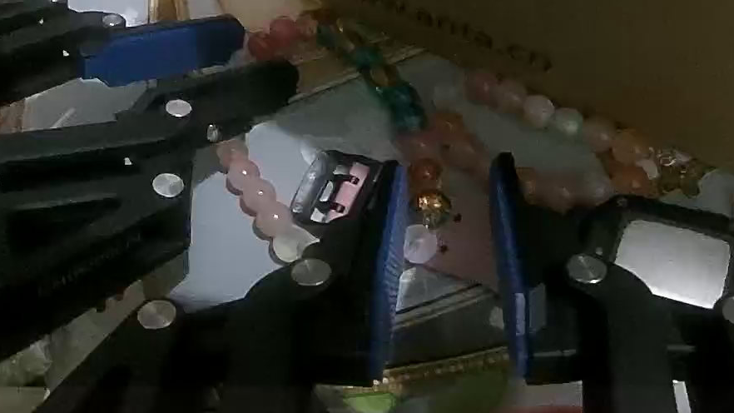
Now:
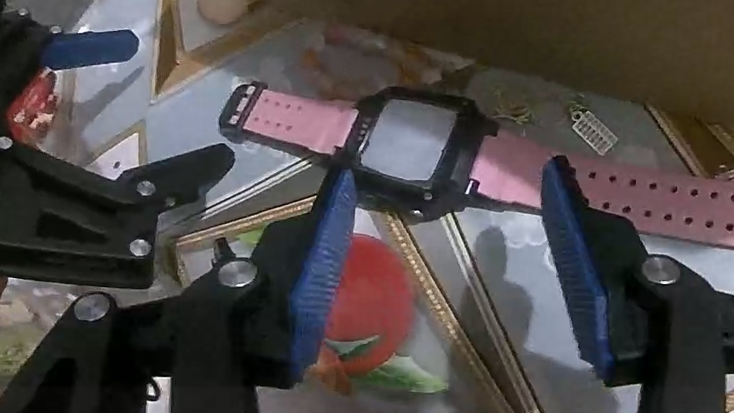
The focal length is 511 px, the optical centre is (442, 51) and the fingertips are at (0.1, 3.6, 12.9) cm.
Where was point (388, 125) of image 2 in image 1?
[638, 250]
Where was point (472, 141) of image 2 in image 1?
out of view
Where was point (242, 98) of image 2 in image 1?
[336, 183]
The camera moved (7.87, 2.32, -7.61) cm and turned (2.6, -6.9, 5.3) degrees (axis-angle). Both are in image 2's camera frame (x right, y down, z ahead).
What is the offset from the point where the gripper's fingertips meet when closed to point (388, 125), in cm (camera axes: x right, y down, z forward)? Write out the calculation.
Same point in image 1: (638, 250)
Lens distortion: large, but it has little effect on this depth
Corrected for the turn = (638, 250) rotated by (-2.6, 6.9, -5.3) degrees = (738, 266)
Disparity in x = 738 - 388 = 350 px
Pixels from centre = 738 - 442 = 296 px
Depth = (focal length · move right - pixels from centre · move ahead) / disparity = (511 · 7.87 - 296 · (-7.61)) / 350 = (4021.57 - (-2252.56)) / 350 = 6274.13 / 350 = 17.9 cm
Right of the camera = (x - centre x) · depth / focal length = (388 - 442) · 17.9 / 511 = -1.9 cm
Down from the camera = (y - centre y) · depth / focal length = (125 - 51) · 17.9 / 511 = 2.6 cm
Offset = (right, down, depth) - fingertips = (-1.9, 2.6, 17.9) - (0.1, 3.6, 12.9) = (-2.0, -1.0, 5.0) cm
Would closing now pinch that exact spot? no
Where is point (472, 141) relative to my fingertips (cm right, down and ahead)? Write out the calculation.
Same point in image 1: out of view, so can't triangulate
Estimated depth ≈ 16.2 cm
Right of the camera = (x - centre x) · depth / focal length = (472 - 442) · 16.2 / 511 = 1.0 cm
Down from the camera = (y - centre y) · depth / focal length = (141 - 51) · 16.2 / 511 = 2.9 cm
Offset = (right, down, depth) - fingertips = (1.0, 2.9, 16.2) - (0.1, 3.6, 12.9) = (0.9, -0.7, 3.3) cm
Would closing now pinch that exact spot? no
